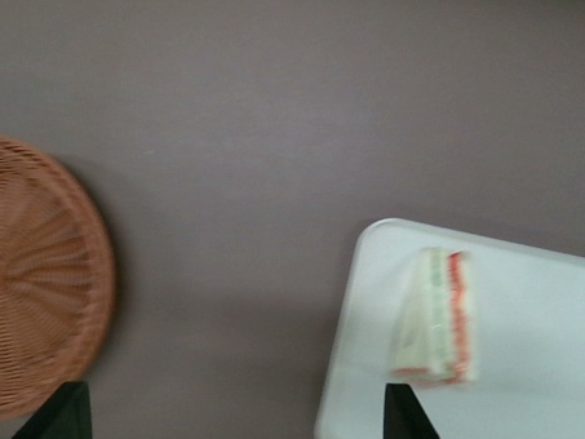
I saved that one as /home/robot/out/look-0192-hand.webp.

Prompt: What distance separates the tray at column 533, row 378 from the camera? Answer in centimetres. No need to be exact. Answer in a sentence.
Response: The tray at column 533, row 378 has a depth from the camera of 53cm.

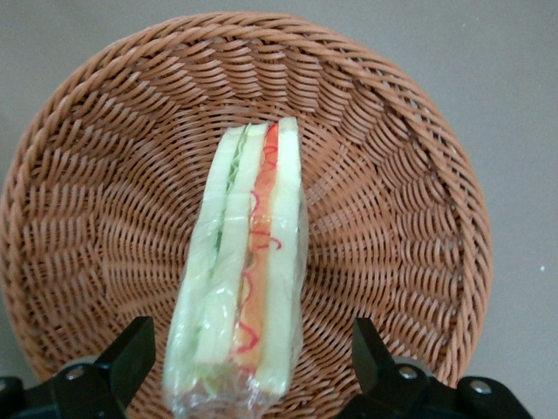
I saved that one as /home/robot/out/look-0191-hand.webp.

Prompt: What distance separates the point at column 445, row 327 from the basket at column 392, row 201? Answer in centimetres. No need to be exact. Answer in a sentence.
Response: The straight-line distance between the point at column 445, row 327 and the basket at column 392, row 201 is 8cm.

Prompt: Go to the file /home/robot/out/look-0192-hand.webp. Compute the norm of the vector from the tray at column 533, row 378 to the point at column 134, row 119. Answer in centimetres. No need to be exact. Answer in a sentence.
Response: Between the tray at column 533, row 378 and the point at column 134, row 119, the distance is 51cm.

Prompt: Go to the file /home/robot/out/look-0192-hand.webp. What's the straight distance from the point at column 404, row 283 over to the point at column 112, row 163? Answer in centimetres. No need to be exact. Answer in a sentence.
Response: distance from the point at column 404, row 283 to the point at column 112, row 163 is roughly 34cm

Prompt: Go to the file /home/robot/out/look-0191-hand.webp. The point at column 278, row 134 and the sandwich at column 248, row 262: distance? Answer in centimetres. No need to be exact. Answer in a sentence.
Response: As the crow flies, the point at column 278, row 134 to the sandwich at column 248, row 262 is 8cm.

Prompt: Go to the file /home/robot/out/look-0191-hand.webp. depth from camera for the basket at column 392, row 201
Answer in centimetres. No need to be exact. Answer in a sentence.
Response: The camera's distance to the basket at column 392, row 201 comes out to 23cm.

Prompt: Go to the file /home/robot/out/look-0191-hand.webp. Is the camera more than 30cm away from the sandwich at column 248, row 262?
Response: no

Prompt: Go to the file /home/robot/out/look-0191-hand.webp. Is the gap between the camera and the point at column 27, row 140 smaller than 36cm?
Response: yes

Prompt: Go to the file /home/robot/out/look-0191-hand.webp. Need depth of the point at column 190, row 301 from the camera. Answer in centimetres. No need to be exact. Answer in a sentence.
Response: From the lens, the point at column 190, row 301 is about 14cm away.

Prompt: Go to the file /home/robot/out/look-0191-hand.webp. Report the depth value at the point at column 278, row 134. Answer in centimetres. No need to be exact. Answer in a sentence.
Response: The point at column 278, row 134 is at a depth of 19cm.

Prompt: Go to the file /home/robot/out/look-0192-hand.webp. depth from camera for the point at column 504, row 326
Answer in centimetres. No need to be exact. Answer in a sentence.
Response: In camera coordinates, the point at column 504, row 326 has a depth of 53cm.

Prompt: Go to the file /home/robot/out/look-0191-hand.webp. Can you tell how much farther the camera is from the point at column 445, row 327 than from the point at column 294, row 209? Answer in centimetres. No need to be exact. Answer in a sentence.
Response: Subtracting the depth of the point at column 294, row 209 from that of the point at column 445, row 327 gives 3cm.

